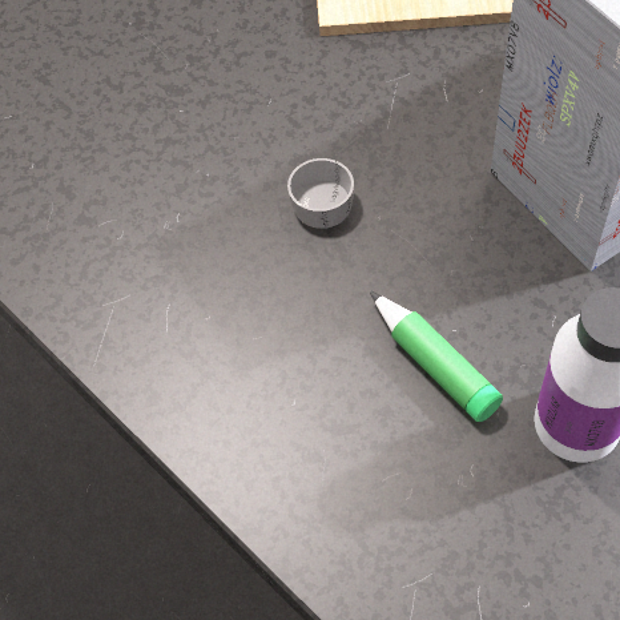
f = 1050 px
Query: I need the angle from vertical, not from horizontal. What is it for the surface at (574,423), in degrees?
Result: 0°
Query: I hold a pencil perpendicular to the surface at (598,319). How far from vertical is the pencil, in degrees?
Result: 0°
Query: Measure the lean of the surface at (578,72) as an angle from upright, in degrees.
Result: 0°
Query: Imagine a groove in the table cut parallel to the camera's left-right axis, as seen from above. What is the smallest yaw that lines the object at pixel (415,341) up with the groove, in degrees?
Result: 51°
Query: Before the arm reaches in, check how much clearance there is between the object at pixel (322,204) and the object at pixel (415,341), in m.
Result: 0.05 meters
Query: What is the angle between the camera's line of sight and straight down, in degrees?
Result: 31°
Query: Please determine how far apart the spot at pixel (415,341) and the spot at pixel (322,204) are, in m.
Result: 0.11 meters
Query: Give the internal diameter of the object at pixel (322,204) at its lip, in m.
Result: 0.03 meters
